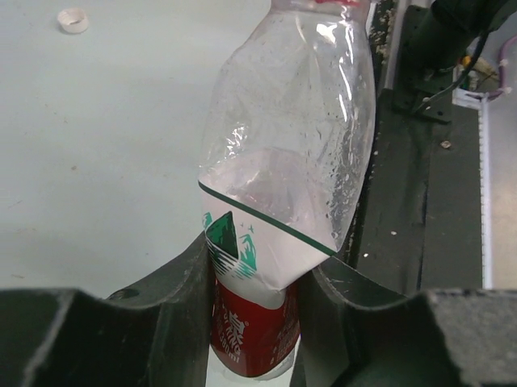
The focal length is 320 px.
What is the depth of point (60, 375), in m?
0.036
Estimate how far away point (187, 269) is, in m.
0.094
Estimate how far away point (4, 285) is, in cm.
25.3
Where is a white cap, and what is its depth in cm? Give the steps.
Position in the image: (73, 19)
Edges: (58, 20), (88, 20)
Size in the image = 88 - 58 = 30 px
Real size ≈ 3.6 cm
Distance from the camera = focal length · real size / size in the image = 320 · 3.6 / 30 = 38.4 cm
